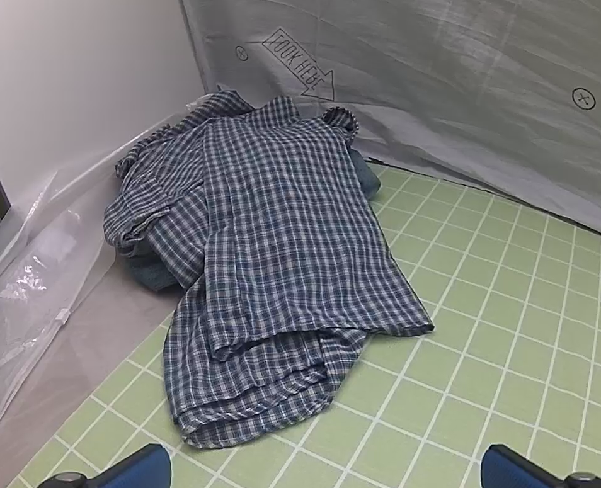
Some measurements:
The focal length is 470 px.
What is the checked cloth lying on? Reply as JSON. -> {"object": "checked cloth", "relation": "on", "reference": "green grid mat"}
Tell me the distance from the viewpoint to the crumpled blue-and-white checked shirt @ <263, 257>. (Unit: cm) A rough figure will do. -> 43 centimeters
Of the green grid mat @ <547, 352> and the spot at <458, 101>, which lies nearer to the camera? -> The green grid mat @ <547, 352>
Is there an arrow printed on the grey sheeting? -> Yes, there is an arrow printed on the grey sheeting.
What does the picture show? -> A crumpled pile of clothing, mostly checked fabric, lies on a green surface with white grid lines, with grey sheeting behind it and clear plastic to the left.
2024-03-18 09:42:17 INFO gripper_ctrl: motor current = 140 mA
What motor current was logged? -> The logged motor current was 140 mA.
